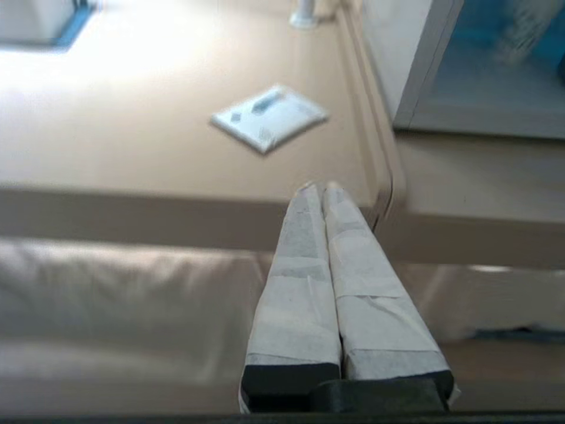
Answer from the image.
[request] Can you see whether the point at column 487, row 206 or the point at column 120, row 370 is farther from the camera? Return JSON.
[reply] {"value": "point at column 120, row 370"}
[request] farther from camera: the point at column 110, row 310 or the point at column 428, row 117? Return JSON.
[reply] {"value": "point at column 110, row 310"}
[request] Along the viewing direction, how far away is the point at column 328, row 52? (in m) Return JSON.
[reply] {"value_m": 0.653}
[request] Estimate depth: the point at column 537, row 198. (in m) Return JSON.
[reply] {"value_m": 0.434}
[request] Give me the depth of the point at column 253, row 165. (in m) Return JSON.
[reply] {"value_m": 0.433}
[request] How far do you reckon the point at column 253, row 165 is from the point at column 428, row 117? (in m) Return JSON.
[reply] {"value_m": 0.225}
